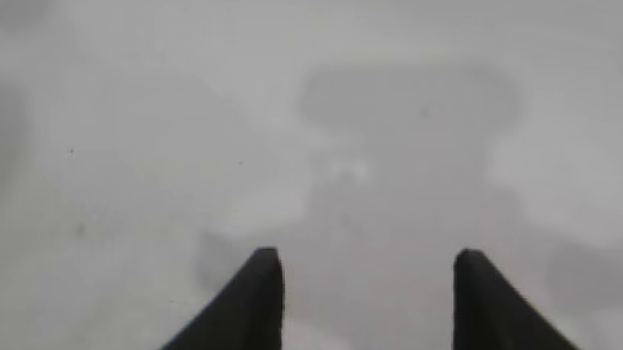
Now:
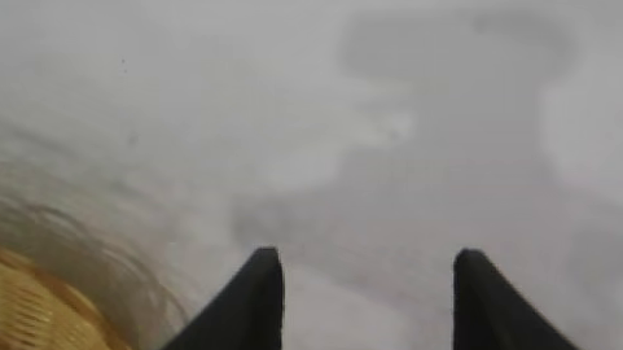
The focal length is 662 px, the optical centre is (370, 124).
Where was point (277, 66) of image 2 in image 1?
[223, 153]
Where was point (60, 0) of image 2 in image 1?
[3, 93]
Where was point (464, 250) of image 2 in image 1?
on the gripper
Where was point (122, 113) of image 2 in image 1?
[66, 204]
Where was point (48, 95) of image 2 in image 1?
out of view
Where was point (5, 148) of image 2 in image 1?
out of view
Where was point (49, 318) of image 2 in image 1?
out of view
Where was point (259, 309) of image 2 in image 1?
on the gripper
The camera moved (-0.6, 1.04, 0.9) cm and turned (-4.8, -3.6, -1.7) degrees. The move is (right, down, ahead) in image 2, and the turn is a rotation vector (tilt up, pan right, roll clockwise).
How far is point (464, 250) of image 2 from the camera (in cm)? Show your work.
Same point in image 1: it moves with the camera, so can't triangulate
Depth by eye: about 26.2 cm
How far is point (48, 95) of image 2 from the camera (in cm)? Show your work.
Same point in image 1: out of view, so can't triangulate
Depth by eye: about 28.3 cm
